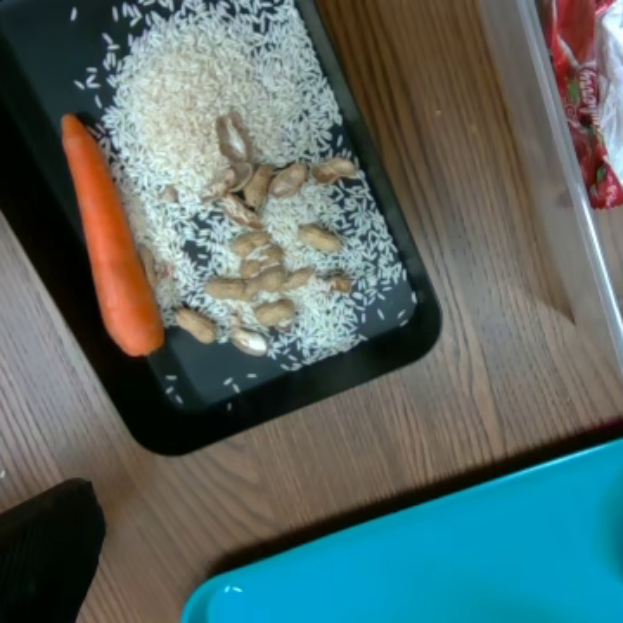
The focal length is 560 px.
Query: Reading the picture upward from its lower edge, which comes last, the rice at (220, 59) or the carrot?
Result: the rice
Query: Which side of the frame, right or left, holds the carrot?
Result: left
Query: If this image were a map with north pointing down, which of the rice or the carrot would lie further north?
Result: the carrot
